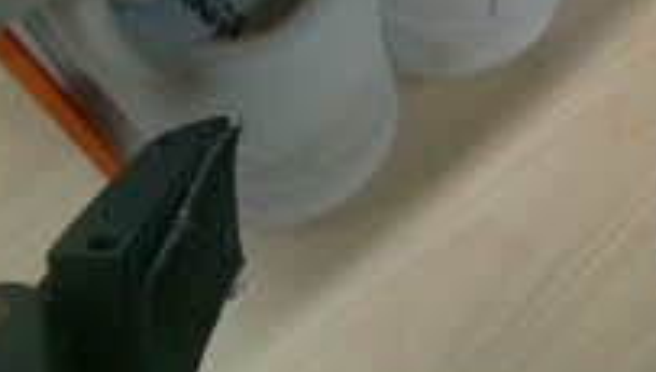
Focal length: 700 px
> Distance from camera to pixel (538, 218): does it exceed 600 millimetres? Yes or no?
no
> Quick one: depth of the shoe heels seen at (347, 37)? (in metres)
0.180 metres from the camera.
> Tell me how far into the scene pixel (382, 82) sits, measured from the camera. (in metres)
Roughly 0.219 metres.
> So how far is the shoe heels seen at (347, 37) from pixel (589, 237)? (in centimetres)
About 13.5 centimetres, straight-line.
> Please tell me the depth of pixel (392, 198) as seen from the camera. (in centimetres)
26.7 centimetres or so.
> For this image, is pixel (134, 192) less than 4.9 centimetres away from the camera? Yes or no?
no
